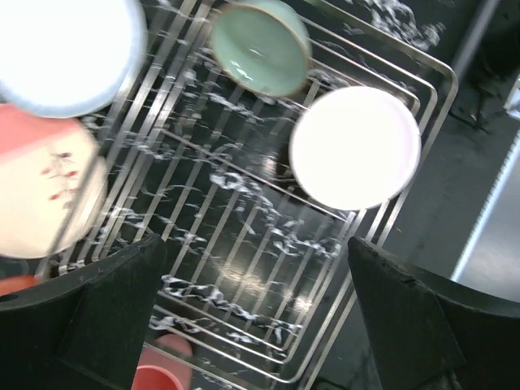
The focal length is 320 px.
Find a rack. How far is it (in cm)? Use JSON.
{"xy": [257, 290], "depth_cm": 44.3}
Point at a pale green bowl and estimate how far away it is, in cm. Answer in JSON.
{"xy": [258, 41], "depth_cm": 35.2}
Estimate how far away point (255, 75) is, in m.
0.389
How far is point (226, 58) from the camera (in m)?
0.378
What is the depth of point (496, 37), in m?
0.426
